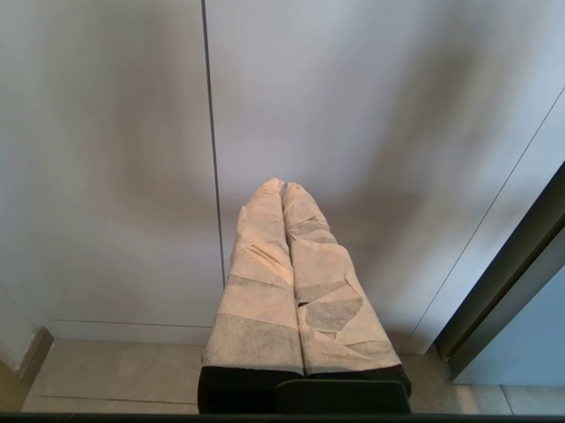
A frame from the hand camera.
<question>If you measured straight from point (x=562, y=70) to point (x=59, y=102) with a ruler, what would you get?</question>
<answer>roughly 65.2 centimeters</answer>
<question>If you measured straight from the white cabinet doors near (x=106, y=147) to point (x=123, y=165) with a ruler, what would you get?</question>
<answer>roughly 3.9 centimeters</answer>
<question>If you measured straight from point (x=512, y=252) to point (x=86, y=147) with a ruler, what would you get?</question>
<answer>roughly 77.1 centimeters</answer>
